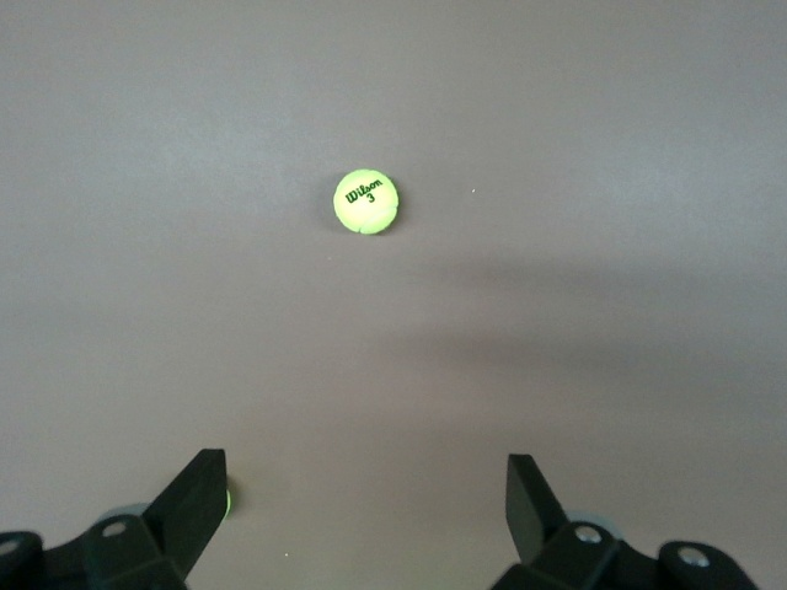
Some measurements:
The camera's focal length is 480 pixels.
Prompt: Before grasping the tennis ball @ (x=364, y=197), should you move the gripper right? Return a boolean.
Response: False

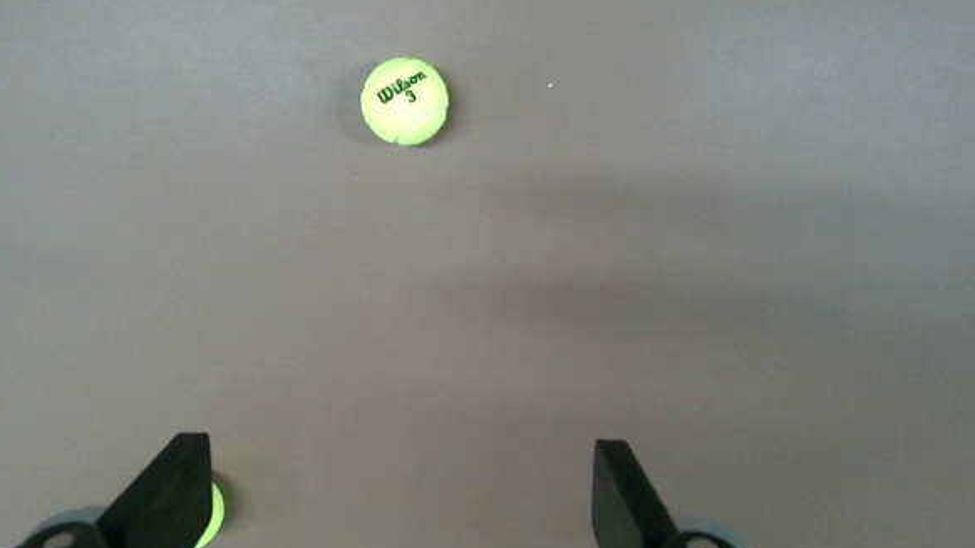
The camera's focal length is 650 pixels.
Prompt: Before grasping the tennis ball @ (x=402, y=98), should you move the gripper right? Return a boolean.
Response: False

